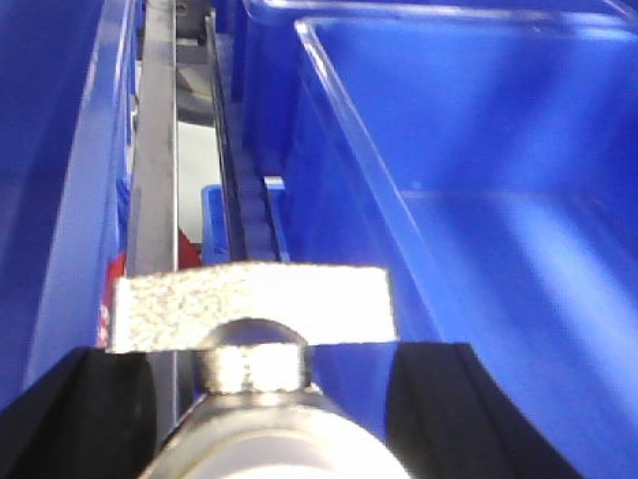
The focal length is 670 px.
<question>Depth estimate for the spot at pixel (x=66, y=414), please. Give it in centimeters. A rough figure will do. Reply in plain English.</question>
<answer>The spot at pixel (x=66, y=414) has a depth from the camera of 9 centimeters.</answer>
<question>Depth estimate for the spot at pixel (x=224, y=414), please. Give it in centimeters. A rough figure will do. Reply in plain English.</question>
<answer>The spot at pixel (x=224, y=414) has a depth from the camera of 10 centimeters.</answer>
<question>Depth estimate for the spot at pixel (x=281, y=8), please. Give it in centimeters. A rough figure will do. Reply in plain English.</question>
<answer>The spot at pixel (x=281, y=8) has a depth from the camera of 50 centimeters.</answer>
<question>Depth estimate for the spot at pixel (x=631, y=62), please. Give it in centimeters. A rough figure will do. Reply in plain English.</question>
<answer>The spot at pixel (x=631, y=62) has a depth from the camera of 56 centimeters.</answer>
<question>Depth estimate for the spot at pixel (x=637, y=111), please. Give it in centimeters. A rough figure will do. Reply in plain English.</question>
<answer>The spot at pixel (x=637, y=111) has a depth from the camera of 58 centimeters.</answer>
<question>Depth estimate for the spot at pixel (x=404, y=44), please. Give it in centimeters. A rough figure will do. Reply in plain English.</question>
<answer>The spot at pixel (x=404, y=44) has a depth from the camera of 52 centimeters.</answer>
